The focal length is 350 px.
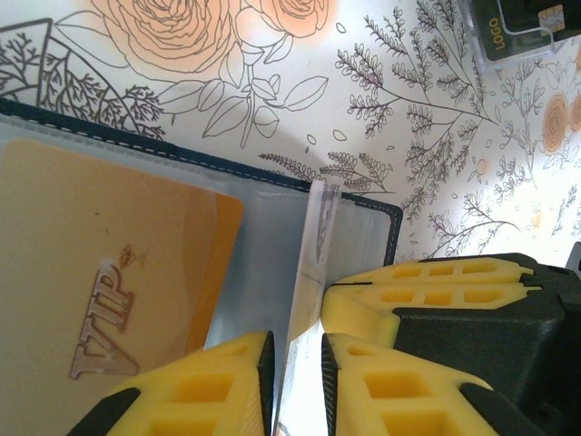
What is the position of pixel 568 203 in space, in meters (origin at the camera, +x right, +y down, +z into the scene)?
(0.222, -0.013, 0.282)

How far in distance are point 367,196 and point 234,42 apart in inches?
3.02

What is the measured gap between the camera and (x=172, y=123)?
0.316 feet

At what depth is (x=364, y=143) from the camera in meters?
0.14

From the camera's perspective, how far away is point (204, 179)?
103 mm

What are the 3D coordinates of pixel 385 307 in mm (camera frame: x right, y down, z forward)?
(27, 26, 103)

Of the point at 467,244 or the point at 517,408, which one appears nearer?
the point at 517,408

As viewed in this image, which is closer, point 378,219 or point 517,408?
point 517,408

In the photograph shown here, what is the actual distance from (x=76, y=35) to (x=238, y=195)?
0.06m

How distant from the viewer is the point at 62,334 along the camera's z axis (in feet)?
0.26

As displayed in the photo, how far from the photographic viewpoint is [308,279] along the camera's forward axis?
11.5 cm

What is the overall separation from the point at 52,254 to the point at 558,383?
12.6 centimetres

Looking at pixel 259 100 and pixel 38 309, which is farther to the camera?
pixel 259 100

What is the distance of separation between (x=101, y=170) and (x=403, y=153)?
11.9 cm

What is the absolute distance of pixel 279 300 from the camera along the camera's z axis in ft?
0.40

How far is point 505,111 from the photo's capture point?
199 mm

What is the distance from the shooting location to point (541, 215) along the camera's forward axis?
0.26 metres
